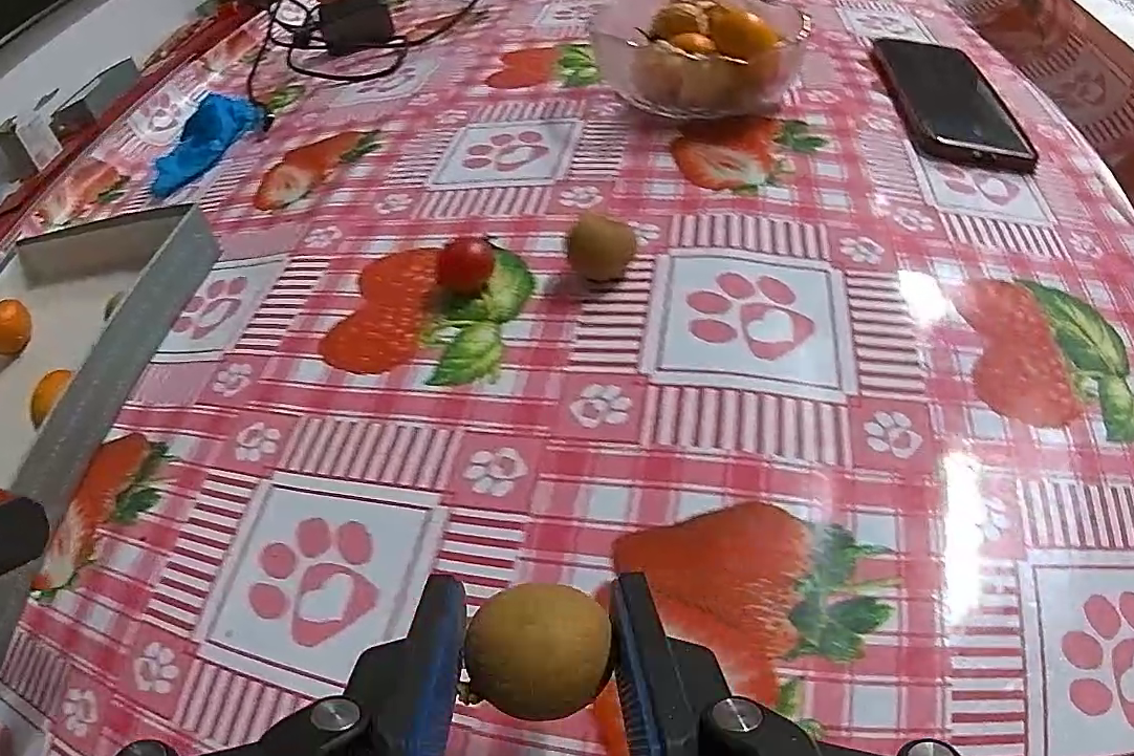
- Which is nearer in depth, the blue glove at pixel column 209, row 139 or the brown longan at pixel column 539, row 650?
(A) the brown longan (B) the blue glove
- A
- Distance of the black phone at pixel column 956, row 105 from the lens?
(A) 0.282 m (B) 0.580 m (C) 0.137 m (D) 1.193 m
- A
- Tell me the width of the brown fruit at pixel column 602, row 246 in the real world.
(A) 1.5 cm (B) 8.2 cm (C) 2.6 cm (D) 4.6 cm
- C
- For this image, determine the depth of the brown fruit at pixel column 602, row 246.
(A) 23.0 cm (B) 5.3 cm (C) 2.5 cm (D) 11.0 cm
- A
